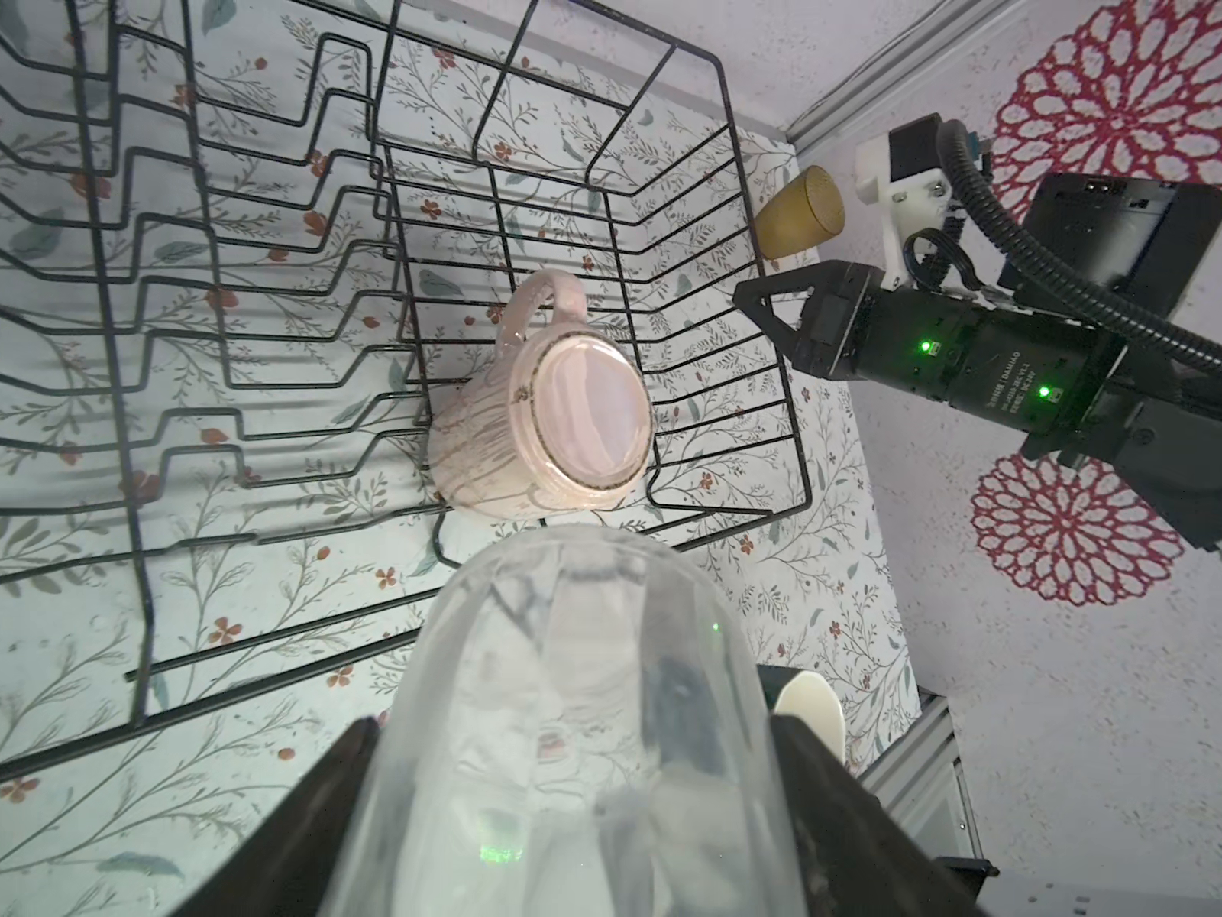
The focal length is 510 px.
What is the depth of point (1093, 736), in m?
0.56
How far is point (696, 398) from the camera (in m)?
0.50
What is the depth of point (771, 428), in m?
0.56
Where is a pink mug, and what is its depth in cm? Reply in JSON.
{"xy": [540, 441], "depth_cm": 22.7}
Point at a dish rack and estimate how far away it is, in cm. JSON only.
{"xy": [229, 212], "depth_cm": 30.1}
